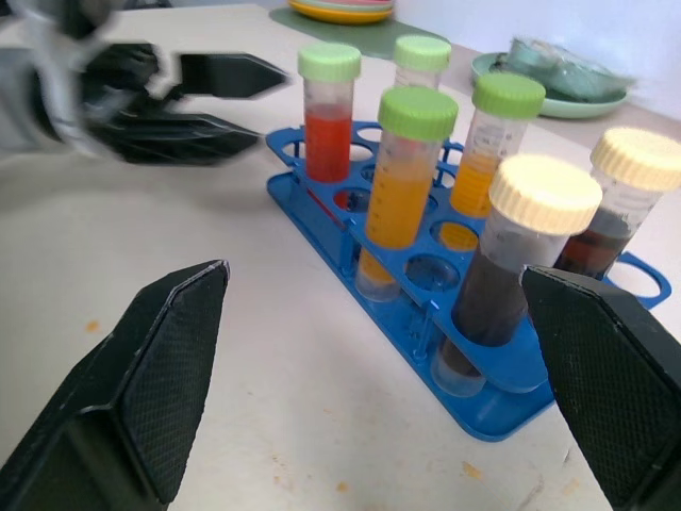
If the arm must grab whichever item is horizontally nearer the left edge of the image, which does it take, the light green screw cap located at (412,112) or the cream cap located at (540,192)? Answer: the light green screw cap
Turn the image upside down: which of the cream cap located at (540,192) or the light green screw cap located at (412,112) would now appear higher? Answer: the cream cap
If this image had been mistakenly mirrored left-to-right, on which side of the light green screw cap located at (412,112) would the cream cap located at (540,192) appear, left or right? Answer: left
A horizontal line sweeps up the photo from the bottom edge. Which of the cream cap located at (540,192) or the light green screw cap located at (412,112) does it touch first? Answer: the cream cap
